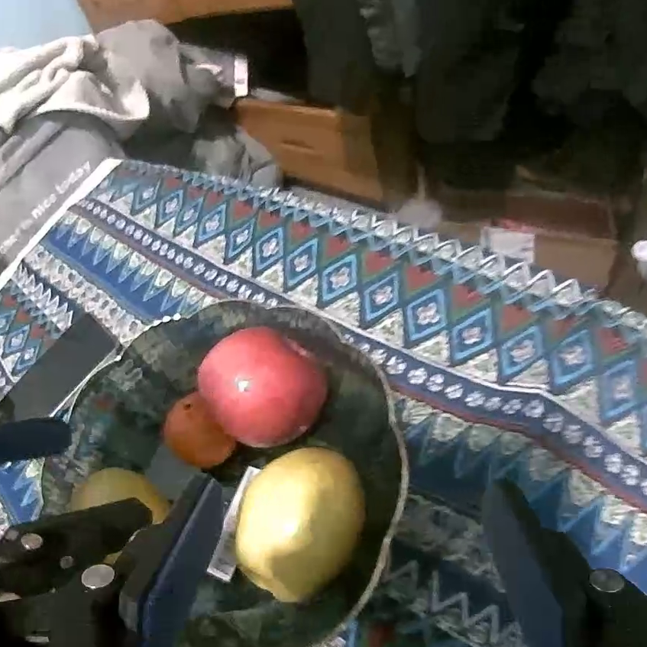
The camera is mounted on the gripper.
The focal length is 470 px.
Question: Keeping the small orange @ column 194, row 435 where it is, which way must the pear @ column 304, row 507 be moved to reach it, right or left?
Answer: Left

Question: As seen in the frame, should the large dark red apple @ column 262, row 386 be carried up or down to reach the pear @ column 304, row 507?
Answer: Down

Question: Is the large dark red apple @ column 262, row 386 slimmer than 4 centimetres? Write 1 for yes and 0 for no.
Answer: 0

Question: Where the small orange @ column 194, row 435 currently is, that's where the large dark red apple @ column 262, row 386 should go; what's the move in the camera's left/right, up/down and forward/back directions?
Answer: Left by 4.8 centimetres, down by 3.2 centimetres and forward by 2.5 centimetres

